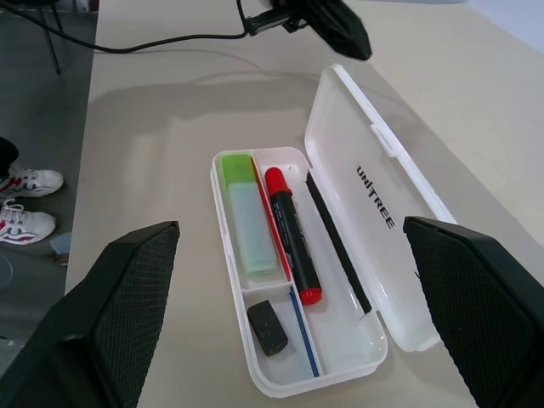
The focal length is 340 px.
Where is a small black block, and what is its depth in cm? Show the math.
Location: (266, 326)
Opposite edges: (255, 304), (279, 352)
Size in the image = √((279 − 255)² + (352 − 304)²) = 54 px
Real size ≈ 3.3 cm
Depth = focal length × real size ÷ size in the image = 340 × 3.3 ÷ 54 = 20.8 cm
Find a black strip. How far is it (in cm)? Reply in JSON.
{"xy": [337, 243], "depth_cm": 26.6}
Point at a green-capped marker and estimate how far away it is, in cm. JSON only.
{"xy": [247, 212], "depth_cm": 27.4}
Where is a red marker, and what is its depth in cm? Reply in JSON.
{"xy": [291, 236], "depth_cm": 25.6}
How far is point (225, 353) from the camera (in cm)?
21.1
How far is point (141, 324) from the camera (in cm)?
7.2
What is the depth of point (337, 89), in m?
0.257
